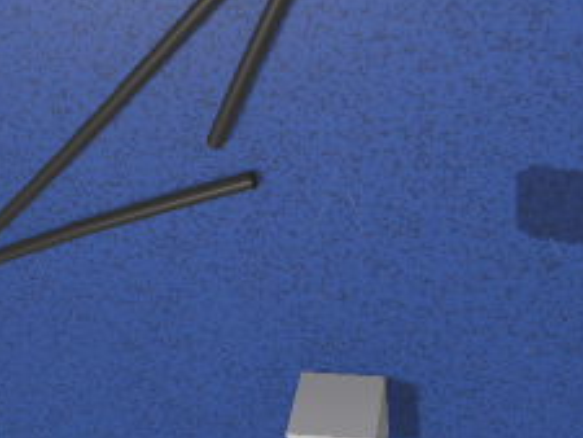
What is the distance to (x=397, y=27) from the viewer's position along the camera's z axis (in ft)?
0.644

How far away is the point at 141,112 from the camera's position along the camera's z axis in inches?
8.96

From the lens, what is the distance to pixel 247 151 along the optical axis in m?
0.228

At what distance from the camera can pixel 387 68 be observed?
0.668 ft
